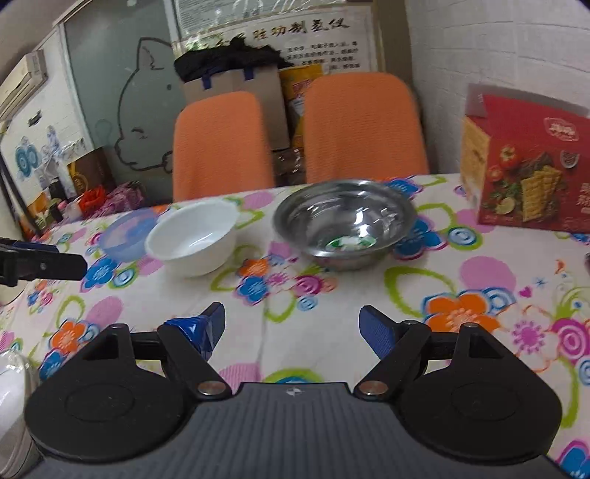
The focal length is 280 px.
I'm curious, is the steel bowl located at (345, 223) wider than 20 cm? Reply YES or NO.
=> NO
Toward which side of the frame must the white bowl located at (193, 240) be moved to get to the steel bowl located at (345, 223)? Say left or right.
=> right
